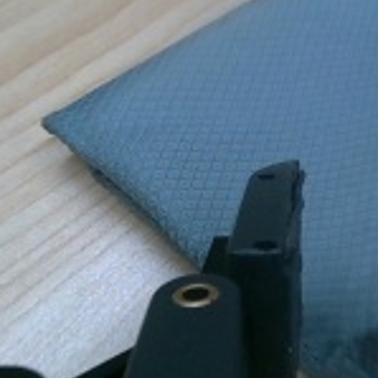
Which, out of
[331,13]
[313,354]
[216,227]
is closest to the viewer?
[313,354]

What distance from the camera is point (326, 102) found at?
164mm

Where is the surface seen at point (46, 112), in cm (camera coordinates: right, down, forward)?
(-4.0, -2.2, 17.3)

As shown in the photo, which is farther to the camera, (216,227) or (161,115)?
(161,115)

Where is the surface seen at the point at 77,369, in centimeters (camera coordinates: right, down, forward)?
(-2.4, 4.0, 13.2)

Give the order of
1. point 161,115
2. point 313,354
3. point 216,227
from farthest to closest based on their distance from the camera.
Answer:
point 161,115, point 216,227, point 313,354

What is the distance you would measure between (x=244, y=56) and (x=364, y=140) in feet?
0.154

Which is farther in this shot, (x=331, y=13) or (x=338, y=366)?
(x=331, y=13)

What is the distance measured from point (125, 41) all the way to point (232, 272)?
128 millimetres

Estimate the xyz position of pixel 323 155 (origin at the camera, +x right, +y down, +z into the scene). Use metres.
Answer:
(0.038, -0.009, 0.154)

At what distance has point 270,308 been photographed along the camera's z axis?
0.076 meters

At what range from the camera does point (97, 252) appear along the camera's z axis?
5.81 inches

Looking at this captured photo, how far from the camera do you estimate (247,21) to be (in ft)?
0.599

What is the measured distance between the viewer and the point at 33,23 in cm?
19.3

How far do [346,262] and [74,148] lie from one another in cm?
7.8

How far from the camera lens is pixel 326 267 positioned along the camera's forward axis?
0.128 meters

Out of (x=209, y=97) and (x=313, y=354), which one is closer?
(x=313, y=354)

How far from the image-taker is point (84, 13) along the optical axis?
0.195 m

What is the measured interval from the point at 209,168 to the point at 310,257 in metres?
0.038

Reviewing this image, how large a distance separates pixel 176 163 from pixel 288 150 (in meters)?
0.032

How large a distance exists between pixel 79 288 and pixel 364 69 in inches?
4.18

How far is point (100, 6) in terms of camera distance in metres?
0.196

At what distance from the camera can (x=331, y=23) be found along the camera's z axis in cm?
18.1
